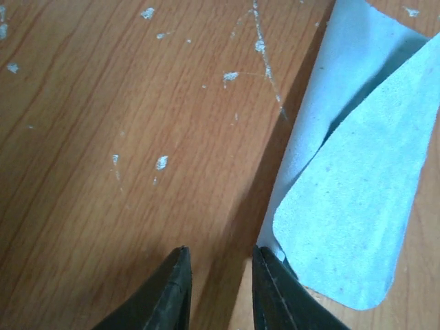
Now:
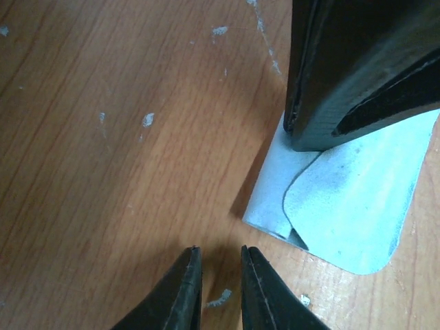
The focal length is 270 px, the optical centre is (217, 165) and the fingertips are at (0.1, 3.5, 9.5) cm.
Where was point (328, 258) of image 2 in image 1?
[331, 295]
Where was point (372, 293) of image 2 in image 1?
[371, 327]
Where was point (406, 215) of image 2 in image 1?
[399, 254]
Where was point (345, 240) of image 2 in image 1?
[346, 277]
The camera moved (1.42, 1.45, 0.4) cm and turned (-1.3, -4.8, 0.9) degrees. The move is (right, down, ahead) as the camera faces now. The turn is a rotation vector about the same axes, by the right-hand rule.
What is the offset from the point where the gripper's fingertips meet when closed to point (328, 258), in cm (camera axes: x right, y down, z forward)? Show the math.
Match in image 1: (331, 295)
Lens distortion: small
Corrected for the turn = (331, 295) rotated by (1.3, 4.8, -0.9) degrees = (359, 291)
Disparity in y = 291 - 258 = 33 px
Pixels from centre = 291 - 165 = 126 px
Depth = (focal length × move down - pixels from centre × move ahead) / disparity = (270 × 1.45 - 126 × 0.4) / 33 = (391.5 - 50.4) / 33 = 341.1 / 33 = 10.3 cm
Right of the camera = (x - centre x) × depth / focal length = (328 - 217) × 10.3 / 270 = 4.2 cm
Down from the camera = (y - centre y) × depth / focal length = (258 - 165) × 10.3 / 270 = 3.5 cm
Offset = (right, down, depth) - fingertips = (4.2, 3.5, 10.3) - (0.1, 3.5, 9.5) = (4.1, 0.0, 0.8) cm
Between the fingers? maybe
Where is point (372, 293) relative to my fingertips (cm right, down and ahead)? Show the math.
Match in image 1: (371, 327)
Lens distortion: small
Corrected for the turn = (371, 327) rotated by (1.3, 4.8, -0.9) degrees = (403, 324)
Disparity in x = 403 - 372 = 31 px
Pixels from centre = 403 - 217 = 186 px
Depth = (focal length × move right - pixels from centre × move ahead) / disparity = (270 × 1.42 - 186 × 0.4) / 31 = (383.4 - 74.4) / 31 = 309 / 31 = 10.0 cm
Right of the camera = (x - centre x) × depth / focal length = (372 - 217) × 10.0 / 270 = 5.7 cm
Down from the camera = (y - centre y) × depth / focal length = (293 - 165) × 10.0 / 270 = 4.7 cm
Offset = (right, down, depth) - fingertips = (5.7, 4.7, 10.0) - (0.1, 3.5, 9.5) = (5.6, 1.2, 0.5) cm
Between the fingers? no
